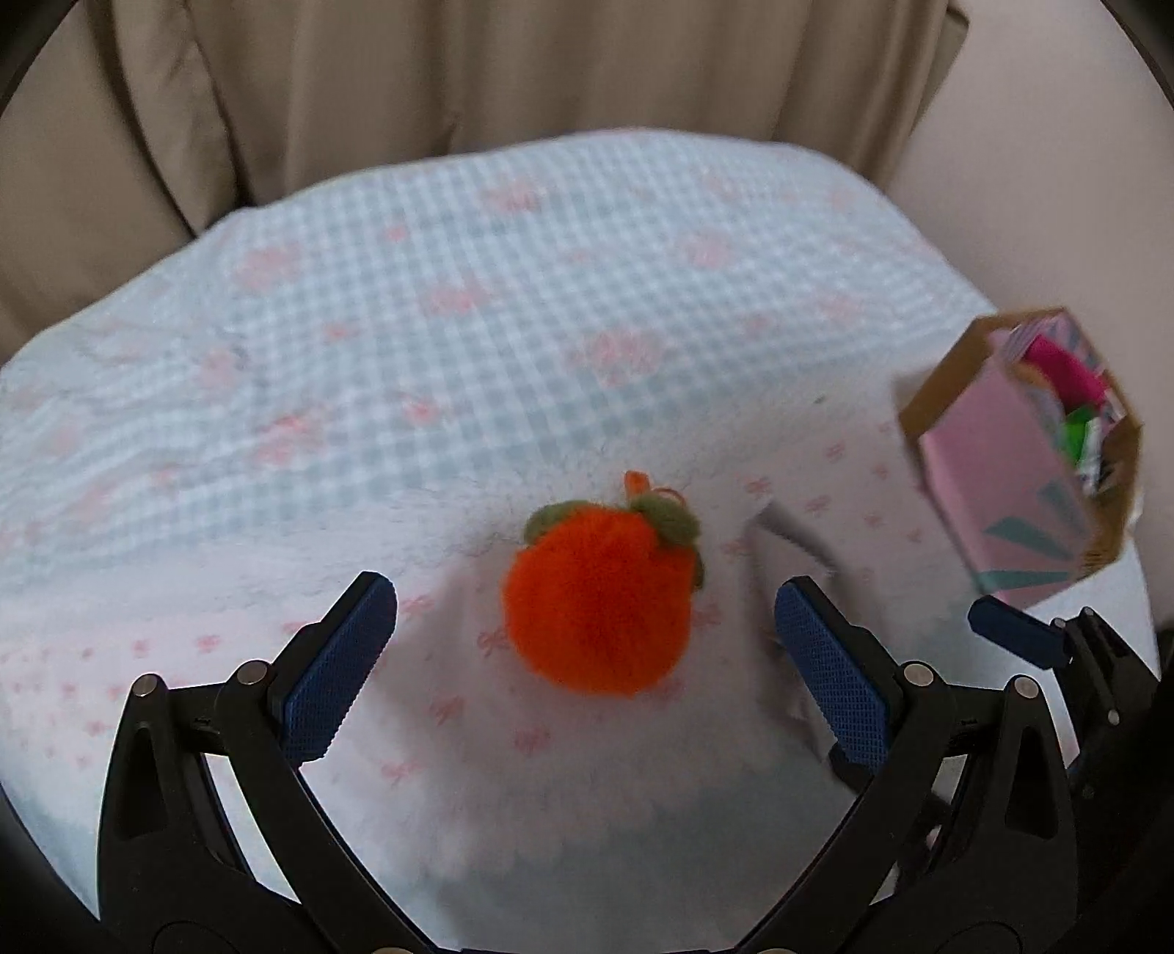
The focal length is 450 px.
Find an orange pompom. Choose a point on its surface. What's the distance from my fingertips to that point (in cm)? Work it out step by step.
Where the fingertips would meet: at (588, 570), depth ≈ 13.1 cm
Orange pompom: at (596, 601), depth ≈ 14.9 cm
Forward = object depth - fingertip depth = 14.9 - 13.1 = 1.8 cm
Right of the fingertips ≈ 0.3 cm
Down from the fingertips ≈ 1.6 cm
Straight-line distance = √(forward² + right² + down²) = √(1.8² + 0.3² + 1.6²) = 2.4 cm
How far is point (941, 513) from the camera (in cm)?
22.6
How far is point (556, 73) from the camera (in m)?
0.41
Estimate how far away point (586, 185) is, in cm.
32.8
